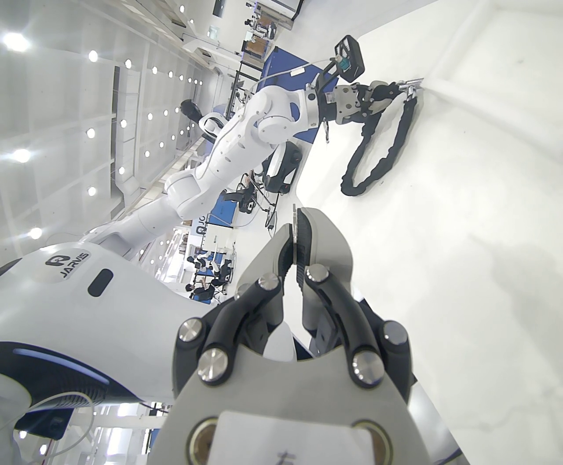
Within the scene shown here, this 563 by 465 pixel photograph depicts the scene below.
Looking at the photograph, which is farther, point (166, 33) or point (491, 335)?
point (166, 33)

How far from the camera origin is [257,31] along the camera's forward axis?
467.8cm

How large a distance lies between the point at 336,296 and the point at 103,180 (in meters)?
5.776

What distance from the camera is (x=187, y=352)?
62mm

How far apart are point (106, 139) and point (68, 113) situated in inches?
37.61

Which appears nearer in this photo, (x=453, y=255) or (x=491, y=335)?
(x=491, y=335)

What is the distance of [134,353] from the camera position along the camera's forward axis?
0.349 meters

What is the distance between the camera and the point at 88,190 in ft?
12.820

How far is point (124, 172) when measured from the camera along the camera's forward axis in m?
4.894

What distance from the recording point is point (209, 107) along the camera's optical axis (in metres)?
6.293

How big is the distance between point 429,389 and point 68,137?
5.139m

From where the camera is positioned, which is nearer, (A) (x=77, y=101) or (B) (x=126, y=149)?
(A) (x=77, y=101)

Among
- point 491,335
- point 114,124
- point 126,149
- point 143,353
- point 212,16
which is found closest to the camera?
point 491,335

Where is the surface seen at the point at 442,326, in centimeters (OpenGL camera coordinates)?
(20.6, -13.9, -26.6)

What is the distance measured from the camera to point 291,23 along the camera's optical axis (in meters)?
4.551

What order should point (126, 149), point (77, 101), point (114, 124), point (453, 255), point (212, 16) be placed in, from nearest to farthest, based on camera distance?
point (453, 255), point (77, 101), point (114, 124), point (126, 149), point (212, 16)

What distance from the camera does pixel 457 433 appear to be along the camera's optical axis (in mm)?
210

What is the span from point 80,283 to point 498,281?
609mm

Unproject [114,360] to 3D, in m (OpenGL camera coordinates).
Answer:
(-0.289, -0.237, -0.324)

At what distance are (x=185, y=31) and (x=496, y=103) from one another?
8434 mm

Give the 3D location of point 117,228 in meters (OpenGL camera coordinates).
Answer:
(-0.488, -0.026, -0.584)

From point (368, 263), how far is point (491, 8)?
1.529 feet

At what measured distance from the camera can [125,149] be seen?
15.341ft
